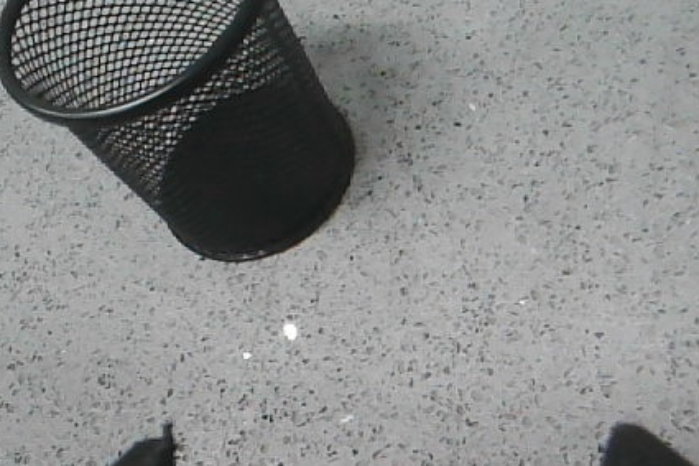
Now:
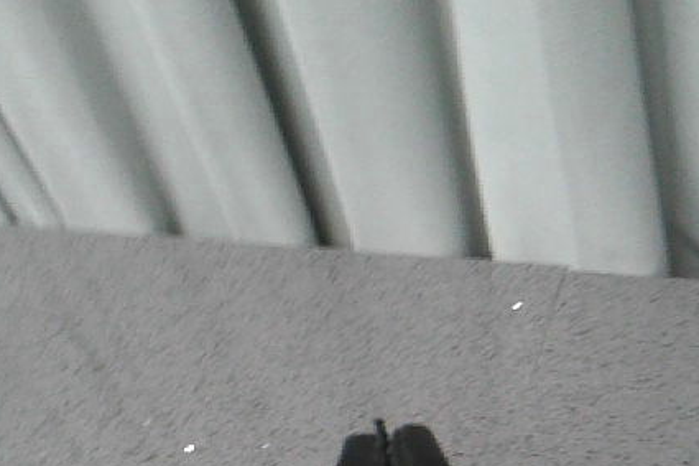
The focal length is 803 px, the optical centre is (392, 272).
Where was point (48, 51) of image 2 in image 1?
out of view
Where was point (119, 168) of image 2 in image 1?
out of view
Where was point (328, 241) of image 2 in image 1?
out of view
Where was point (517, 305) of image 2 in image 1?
out of view
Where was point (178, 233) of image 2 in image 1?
out of view
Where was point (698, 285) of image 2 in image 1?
out of view
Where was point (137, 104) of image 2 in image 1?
out of view
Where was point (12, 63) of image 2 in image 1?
out of view
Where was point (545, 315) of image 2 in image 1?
out of view
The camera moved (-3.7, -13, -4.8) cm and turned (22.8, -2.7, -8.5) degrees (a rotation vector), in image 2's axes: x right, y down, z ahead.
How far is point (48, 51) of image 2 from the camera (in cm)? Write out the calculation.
Match in image 1: out of view, so can't triangulate
Depth by eye ≈ 64.3 cm
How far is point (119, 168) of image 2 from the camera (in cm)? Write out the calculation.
Match in image 1: out of view, so can't triangulate
Depth by eye ≈ 71.3 cm
